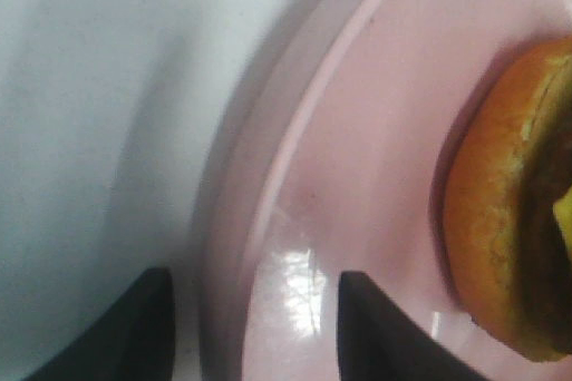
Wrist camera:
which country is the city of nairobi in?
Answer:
nairobi is in kenya.
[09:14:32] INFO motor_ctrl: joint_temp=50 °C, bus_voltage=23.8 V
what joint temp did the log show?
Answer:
the joint temp was 50 °c.
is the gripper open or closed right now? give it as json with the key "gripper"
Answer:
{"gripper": "open"}
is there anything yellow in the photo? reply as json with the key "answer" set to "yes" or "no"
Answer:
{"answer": "yes"}
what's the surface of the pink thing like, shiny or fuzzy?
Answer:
smooth and shiny
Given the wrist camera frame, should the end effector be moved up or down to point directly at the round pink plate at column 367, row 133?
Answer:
Per the wrist feed, pointing the jaws at the round pink plate at column 367, row 133 needs a move up.
